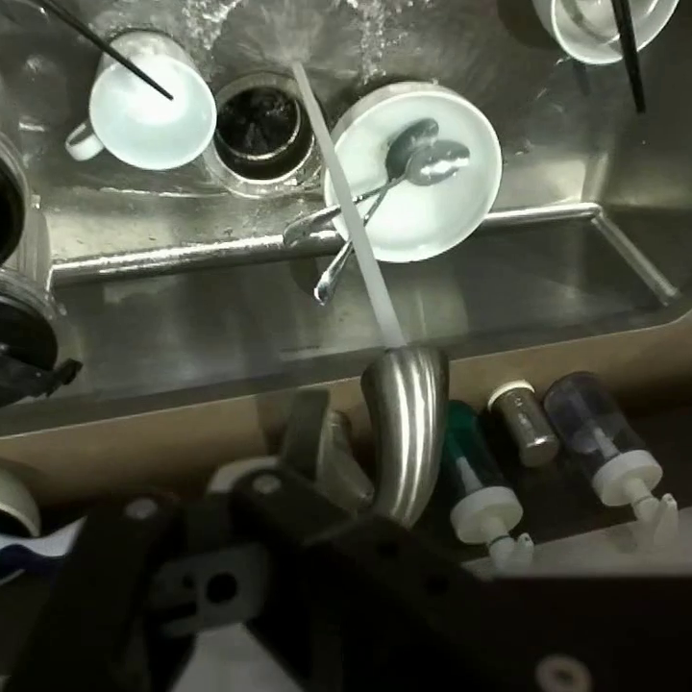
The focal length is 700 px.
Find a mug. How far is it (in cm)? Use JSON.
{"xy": [148, 139], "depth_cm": 55.4}
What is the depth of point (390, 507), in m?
0.389
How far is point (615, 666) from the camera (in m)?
0.077
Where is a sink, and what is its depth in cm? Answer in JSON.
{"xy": [542, 289], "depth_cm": 69.8}
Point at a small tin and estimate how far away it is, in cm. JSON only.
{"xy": [528, 428], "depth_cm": 62.4}
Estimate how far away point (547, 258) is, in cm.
73.0
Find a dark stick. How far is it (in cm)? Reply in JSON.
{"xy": [110, 50], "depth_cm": 49.2}
